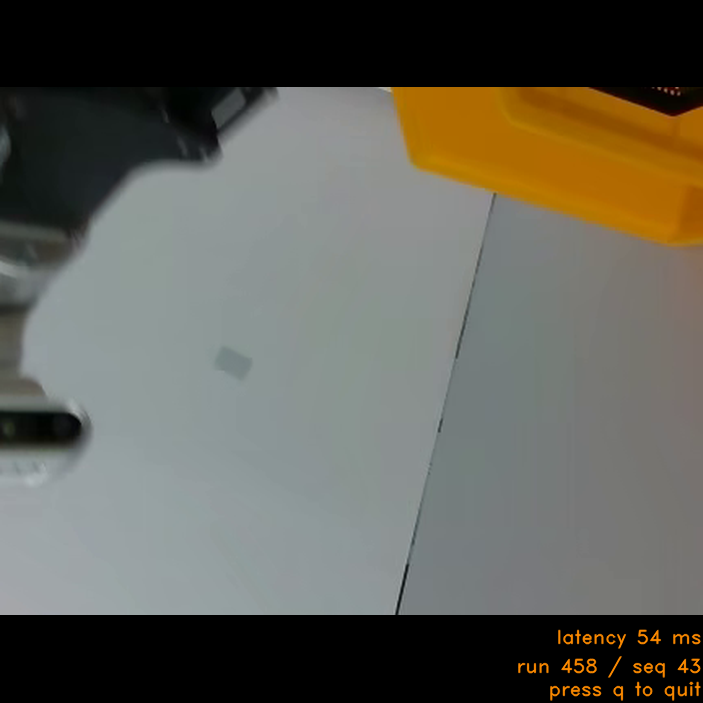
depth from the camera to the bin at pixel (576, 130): 17.8 inches
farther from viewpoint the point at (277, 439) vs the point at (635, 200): the point at (277, 439)
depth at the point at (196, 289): 33.4 inches
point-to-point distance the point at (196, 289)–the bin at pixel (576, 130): 18.2 inches
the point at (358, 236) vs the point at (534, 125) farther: the point at (358, 236)
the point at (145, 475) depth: 33.2 inches
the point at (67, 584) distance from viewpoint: 32.8 inches
